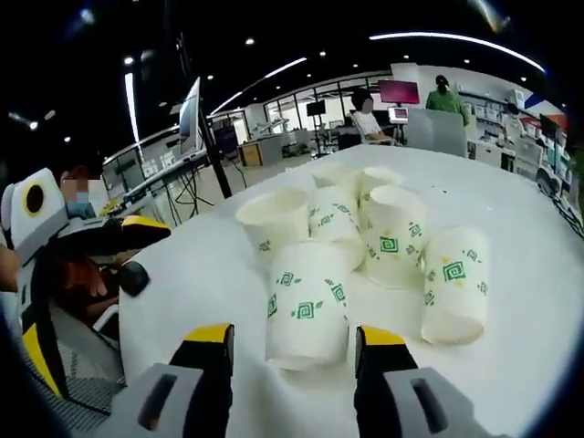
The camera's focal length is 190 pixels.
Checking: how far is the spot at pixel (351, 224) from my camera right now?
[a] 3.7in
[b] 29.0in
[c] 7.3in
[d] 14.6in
c
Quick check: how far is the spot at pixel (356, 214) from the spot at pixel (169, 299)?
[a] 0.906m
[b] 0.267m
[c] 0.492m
b
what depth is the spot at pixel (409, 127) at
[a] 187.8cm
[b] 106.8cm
b
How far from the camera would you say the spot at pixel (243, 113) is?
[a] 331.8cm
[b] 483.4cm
b
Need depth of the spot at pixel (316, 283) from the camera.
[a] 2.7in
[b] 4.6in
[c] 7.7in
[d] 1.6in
b
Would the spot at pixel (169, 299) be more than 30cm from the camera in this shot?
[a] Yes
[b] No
b
